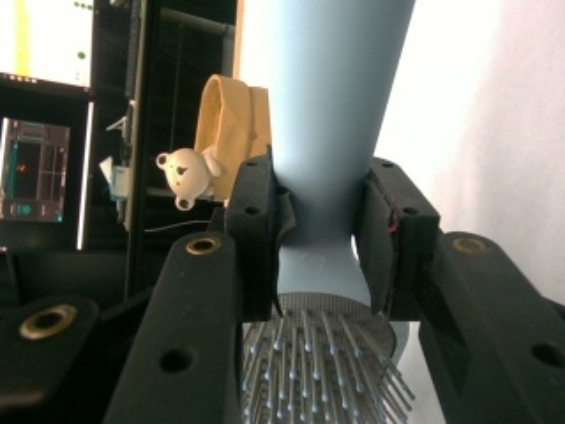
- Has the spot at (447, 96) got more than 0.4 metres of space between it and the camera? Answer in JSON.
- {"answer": false}
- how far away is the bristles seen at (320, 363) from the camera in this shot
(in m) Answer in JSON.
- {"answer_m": 0.088}
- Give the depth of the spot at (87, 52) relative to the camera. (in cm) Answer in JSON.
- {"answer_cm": 148.6}
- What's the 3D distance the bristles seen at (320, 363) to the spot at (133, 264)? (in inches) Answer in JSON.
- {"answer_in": 46.1}
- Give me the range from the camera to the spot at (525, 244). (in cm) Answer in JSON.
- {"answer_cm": 13.0}
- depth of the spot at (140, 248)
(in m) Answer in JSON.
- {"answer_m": 1.178}
